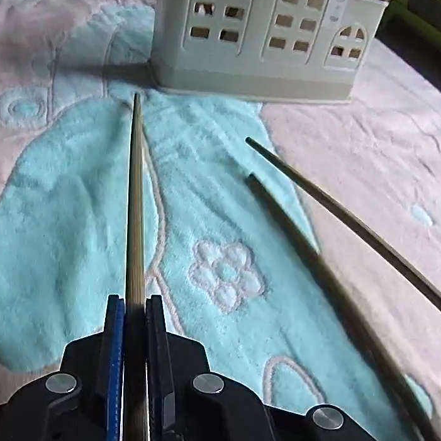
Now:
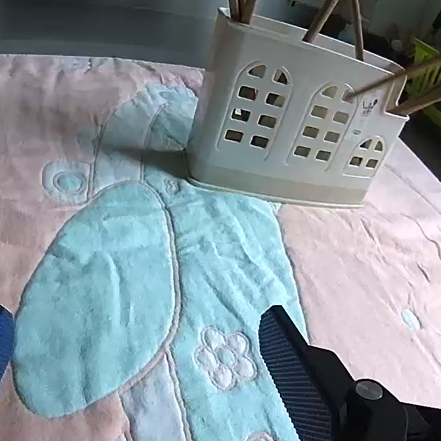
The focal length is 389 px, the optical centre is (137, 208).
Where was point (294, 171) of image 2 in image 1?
[271, 66]
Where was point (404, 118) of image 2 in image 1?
[383, 4]
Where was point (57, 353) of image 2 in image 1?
[29, 294]
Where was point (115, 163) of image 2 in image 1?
[75, 82]
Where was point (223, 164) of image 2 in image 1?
[193, 66]
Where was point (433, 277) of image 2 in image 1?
[437, 170]
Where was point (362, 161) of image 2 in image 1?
[343, 51]
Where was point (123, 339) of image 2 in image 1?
[103, 266]
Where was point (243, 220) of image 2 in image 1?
[223, 122]
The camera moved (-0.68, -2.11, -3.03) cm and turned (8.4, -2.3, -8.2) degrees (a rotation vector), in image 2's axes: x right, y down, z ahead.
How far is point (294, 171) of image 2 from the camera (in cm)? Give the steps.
Same point in image 1: (271, 66)
Lens distortion: too large to triangulate
Depth ~ 31.5 cm
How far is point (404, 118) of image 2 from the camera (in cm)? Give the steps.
Same point in image 1: (383, 4)
Lens distortion: too large to triangulate
Depth ~ 28.3 cm
